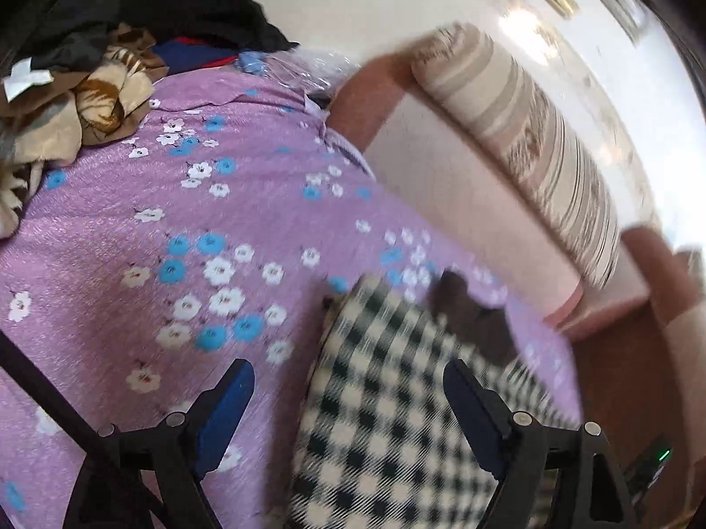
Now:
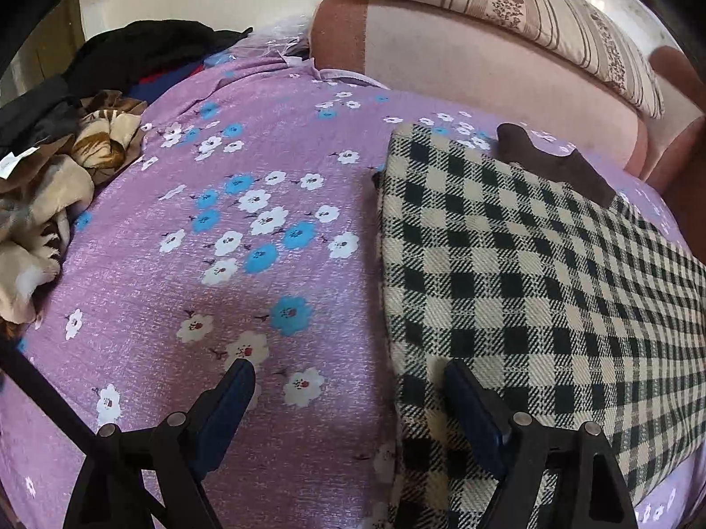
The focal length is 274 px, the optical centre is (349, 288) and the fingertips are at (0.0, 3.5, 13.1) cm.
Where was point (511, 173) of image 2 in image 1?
[433, 338]
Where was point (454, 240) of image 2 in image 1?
[369, 385]
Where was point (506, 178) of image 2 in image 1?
[427, 341]
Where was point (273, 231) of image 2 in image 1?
[227, 314]
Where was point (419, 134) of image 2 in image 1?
[379, 291]
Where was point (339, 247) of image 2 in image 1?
[275, 352]
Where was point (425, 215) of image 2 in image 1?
[354, 357]
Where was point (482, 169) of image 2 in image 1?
[412, 331]
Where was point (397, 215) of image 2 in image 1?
[334, 350]
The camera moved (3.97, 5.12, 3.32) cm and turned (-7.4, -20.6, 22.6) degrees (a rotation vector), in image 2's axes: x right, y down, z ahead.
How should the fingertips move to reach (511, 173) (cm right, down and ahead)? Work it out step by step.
Match in image 1: (433, 338)
Lens distortion: too large to triangulate
Depth ≈ 15.6 cm
Right of the camera ≈ 11.4 cm
Down from the camera ≈ -8.1 cm
From the fingertips = (right, down, depth) - fingertips = (11.4, -8.1, 15.6) - (0.0, 3.5, 13.1) = (11.4, -11.6, 2.5) cm
Between the fingers? no
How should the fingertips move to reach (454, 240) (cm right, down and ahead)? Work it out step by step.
Match in image 1: (369, 385)
Lens distortion: too large to triangulate
Depth ≈ 13.7 cm
Right of the camera ≈ 5.6 cm
Down from the camera ≈ -2.6 cm
From the fingertips = (right, down, depth) - fingertips = (5.6, -2.6, 13.7) - (0.0, 3.5, 13.1) = (5.6, -6.1, 0.6) cm
Between the fingers? no
